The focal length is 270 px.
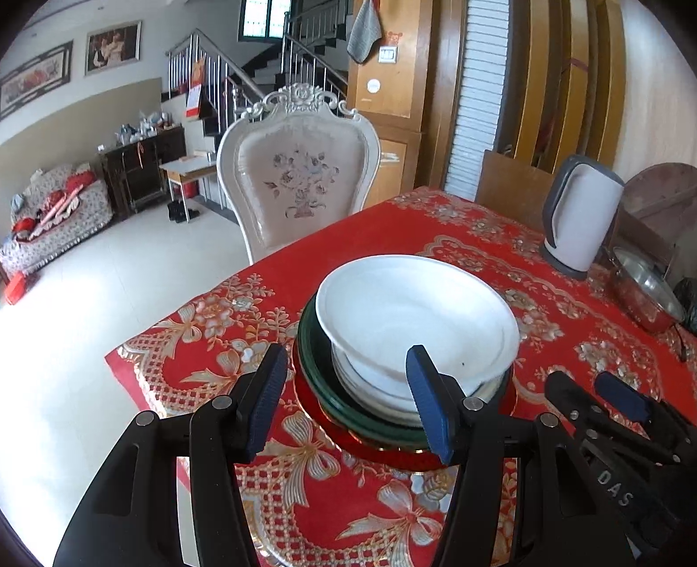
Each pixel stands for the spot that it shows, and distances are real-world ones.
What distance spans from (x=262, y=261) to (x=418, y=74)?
3.286 feet

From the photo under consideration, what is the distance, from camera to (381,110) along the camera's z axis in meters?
1.017

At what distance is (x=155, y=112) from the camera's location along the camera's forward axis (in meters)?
2.418

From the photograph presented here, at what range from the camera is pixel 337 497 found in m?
0.163

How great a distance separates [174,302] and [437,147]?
1.581 m

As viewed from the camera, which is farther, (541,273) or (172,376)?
(541,273)

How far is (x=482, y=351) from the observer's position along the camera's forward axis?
18.4cm

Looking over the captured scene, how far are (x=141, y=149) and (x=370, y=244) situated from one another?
296.6cm

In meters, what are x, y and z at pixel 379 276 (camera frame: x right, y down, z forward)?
(0.028, -0.007, 0.243)

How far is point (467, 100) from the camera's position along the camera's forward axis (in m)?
0.861

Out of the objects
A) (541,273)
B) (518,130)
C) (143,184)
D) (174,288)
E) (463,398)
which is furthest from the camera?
(143,184)

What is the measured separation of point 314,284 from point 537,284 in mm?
385

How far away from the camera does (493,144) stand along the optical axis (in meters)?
0.898

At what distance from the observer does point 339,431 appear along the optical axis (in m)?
0.164

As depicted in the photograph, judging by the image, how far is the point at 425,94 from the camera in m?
0.880

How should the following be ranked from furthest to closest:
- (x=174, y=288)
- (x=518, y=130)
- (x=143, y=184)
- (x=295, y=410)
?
(x=143, y=184), (x=174, y=288), (x=518, y=130), (x=295, y=410)

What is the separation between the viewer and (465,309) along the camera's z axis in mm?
221

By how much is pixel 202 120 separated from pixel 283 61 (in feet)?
5.141

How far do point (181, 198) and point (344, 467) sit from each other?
2674mm

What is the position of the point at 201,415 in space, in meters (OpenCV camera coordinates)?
(-0.044, 0.039, 0.067)

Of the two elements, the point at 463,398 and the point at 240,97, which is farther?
the point at 240,97

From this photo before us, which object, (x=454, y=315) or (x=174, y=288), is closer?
(x=454, y=315)

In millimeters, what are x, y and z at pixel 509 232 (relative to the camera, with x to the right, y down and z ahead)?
(388, -124, 570)
